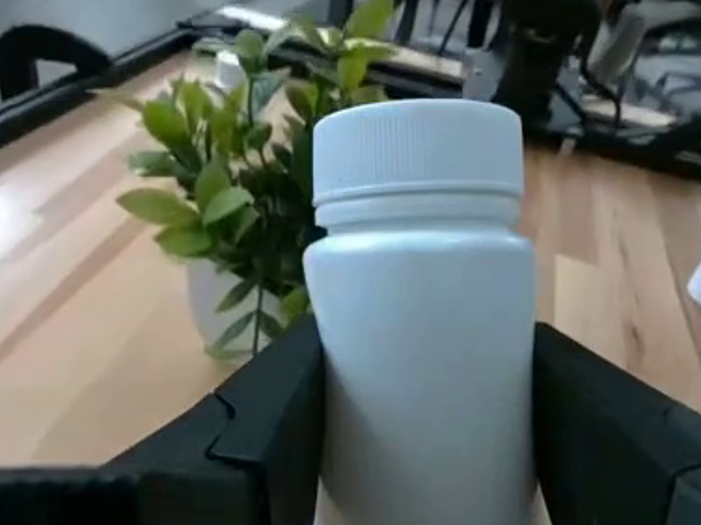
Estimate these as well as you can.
(1) If the photo is rotated 90 degrees clockwise, which ends up farther right: the bottle at pixel <420, 263> or the white cap at pixel <407, 144>?
Solution: The white cap.
(2) In a NumPy image array indexed as img[row, col] with row 0 at the top, is the row index of the white cap at pixel <407, 144> larger than that of the bottle at pixel <420, 263>?
Solution: No.
